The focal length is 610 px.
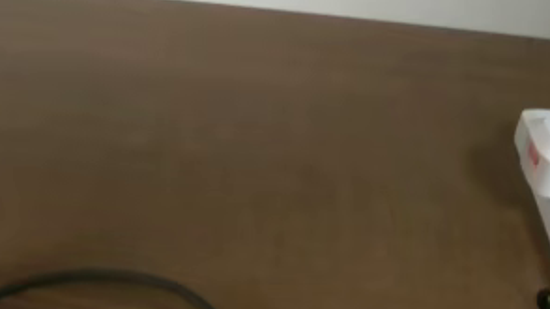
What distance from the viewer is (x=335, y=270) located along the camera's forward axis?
1.109 ft

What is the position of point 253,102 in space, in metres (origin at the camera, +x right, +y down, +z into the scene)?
(-0.017, -0.041, 0.470)

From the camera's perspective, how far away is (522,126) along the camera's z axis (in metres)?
0.399

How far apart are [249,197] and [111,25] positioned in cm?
27.6

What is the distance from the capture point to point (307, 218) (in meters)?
0.369

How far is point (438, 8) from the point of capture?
603 millimetres

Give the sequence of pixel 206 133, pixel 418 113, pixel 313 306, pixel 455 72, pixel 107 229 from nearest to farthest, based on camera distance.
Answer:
1. pixel 313 306
2. pixel 107 229
3. pixel 206 133
4. pixel 418 113
5. pixel 455 72

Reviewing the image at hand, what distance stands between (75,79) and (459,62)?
0.335 m

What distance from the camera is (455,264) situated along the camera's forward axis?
347 millimetres

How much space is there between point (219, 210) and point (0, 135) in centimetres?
16.8

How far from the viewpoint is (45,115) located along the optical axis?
43.6 centimetres

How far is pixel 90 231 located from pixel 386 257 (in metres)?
0.167

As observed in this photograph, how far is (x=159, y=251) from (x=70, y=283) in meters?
0.049

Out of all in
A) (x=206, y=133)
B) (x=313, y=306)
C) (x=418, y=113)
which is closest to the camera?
(x=313, y=306)

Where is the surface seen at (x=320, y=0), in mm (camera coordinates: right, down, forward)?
(47, -157, 609)

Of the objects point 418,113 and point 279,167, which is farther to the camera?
point 418,113

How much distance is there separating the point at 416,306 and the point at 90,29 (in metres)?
0.390

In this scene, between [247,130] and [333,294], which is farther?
[247,130]

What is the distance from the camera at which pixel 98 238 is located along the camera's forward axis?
34.3 cm

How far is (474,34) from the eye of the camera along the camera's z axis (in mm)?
601

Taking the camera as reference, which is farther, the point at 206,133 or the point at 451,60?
the point at 451,60

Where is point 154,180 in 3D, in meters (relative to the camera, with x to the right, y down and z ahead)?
(-0.076, 0.016, 0.387)

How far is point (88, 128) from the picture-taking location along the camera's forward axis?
1.401ft
